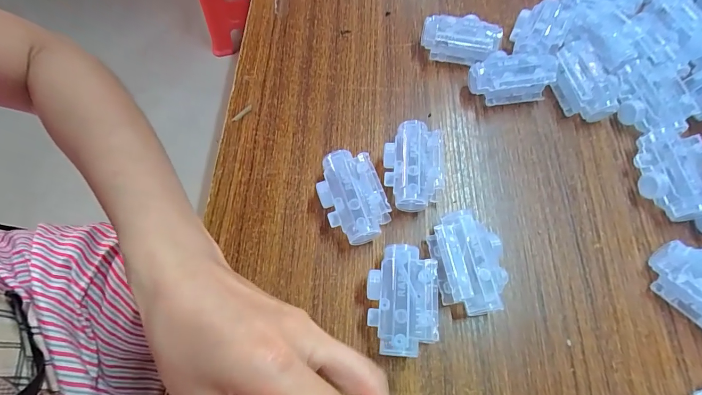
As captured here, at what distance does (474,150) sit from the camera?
293 millimetres

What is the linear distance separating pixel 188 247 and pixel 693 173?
13.94 inches

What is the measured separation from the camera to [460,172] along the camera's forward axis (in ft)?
0.943

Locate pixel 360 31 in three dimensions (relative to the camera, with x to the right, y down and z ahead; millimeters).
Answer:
(9, -160, 341)

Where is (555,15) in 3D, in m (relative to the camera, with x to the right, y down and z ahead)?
(0.184, -0.164, 0.317)

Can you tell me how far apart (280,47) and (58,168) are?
119.4cm

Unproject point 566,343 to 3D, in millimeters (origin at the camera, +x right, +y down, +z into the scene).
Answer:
(146, 99, 239)

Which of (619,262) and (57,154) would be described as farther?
(57,154)

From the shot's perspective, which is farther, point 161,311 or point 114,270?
point 114,270

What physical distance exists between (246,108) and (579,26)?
307 mm

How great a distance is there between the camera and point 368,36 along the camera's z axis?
34.1cm

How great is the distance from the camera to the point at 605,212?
27.5 centimetres

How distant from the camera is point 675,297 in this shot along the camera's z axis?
0.803 feet

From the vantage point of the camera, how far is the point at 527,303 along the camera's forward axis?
0.248m

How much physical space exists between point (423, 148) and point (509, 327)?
0.457ft

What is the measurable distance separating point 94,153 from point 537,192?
1.028ft

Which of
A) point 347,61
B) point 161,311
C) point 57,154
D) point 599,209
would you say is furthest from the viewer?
point 57,154

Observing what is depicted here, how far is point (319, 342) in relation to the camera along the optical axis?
0.170 meters

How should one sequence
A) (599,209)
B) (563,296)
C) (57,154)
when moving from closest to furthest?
(563,296)
(599,209)
(57,154)

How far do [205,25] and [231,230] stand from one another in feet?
3.592

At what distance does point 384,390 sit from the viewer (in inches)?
6.64

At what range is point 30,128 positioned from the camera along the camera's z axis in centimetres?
105.8

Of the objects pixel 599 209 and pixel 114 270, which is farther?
pixel 114 270
